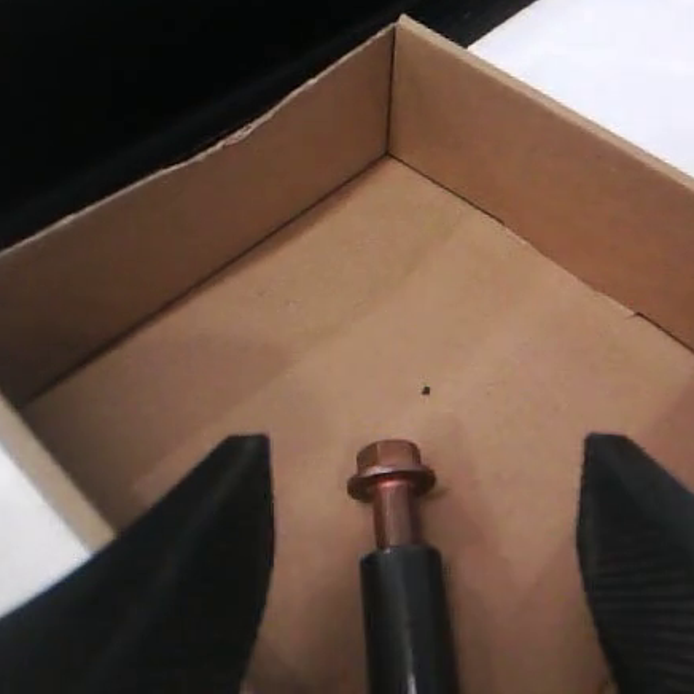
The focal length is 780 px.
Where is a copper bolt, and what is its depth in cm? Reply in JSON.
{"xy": [390, 479], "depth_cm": 17.6}
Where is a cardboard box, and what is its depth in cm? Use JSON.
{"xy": [425, 257], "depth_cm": 23.2}
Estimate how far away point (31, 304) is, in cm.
17.6
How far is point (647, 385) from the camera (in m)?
0.212
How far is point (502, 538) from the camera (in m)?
0.184
